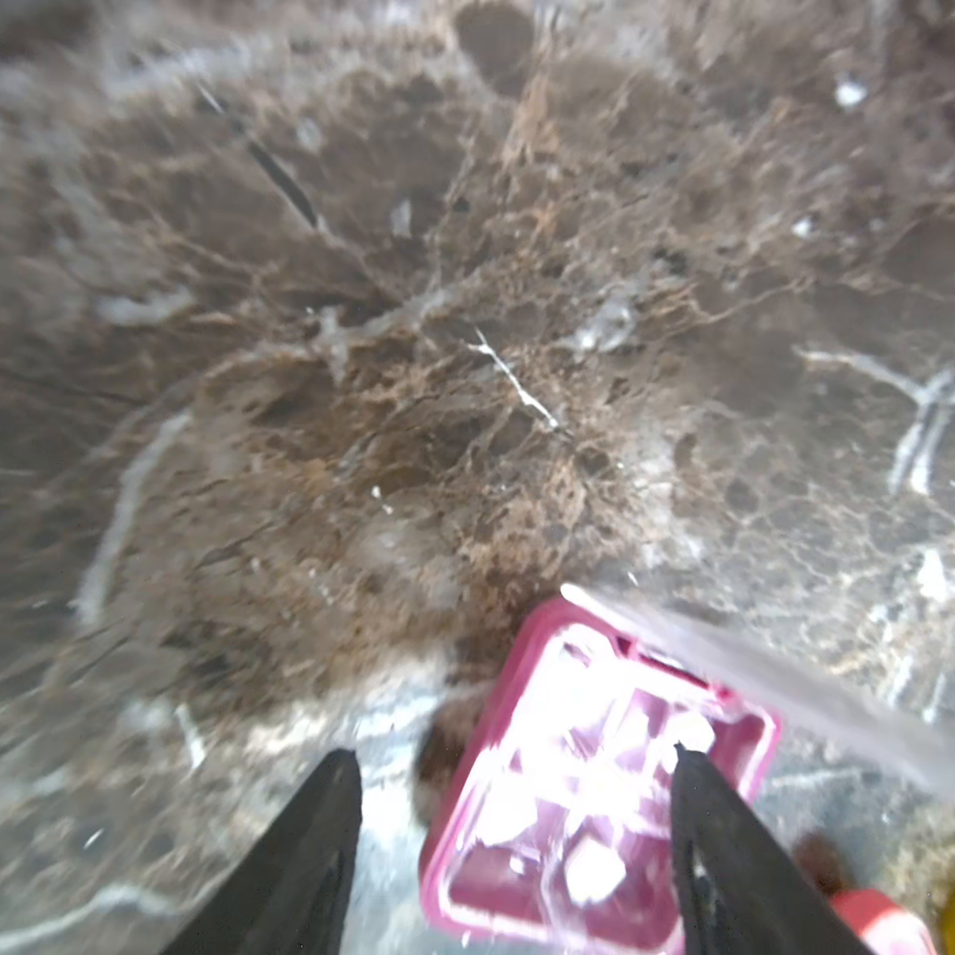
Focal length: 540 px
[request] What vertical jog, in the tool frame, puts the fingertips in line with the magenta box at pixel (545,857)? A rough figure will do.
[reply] down: 4 centimetres
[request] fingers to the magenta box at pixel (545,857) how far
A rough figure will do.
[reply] 4 centimetres
